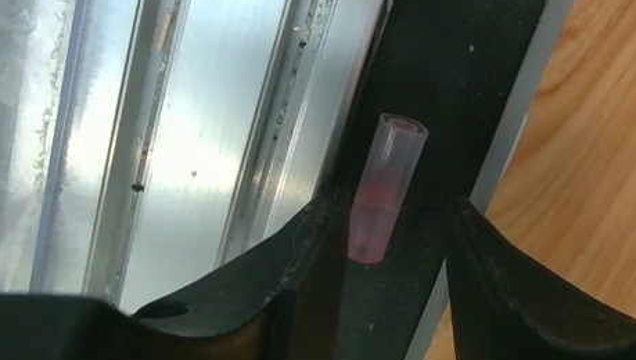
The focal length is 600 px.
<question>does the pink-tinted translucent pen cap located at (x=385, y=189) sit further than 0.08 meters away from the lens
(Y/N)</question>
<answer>Y</answer>
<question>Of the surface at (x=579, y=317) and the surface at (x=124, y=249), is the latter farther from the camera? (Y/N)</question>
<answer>Y</answer>
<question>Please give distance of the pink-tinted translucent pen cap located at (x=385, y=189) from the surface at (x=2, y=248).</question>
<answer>~0.092 meters</answer>
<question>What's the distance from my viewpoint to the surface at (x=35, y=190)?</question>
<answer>~0.146 meters</answer>
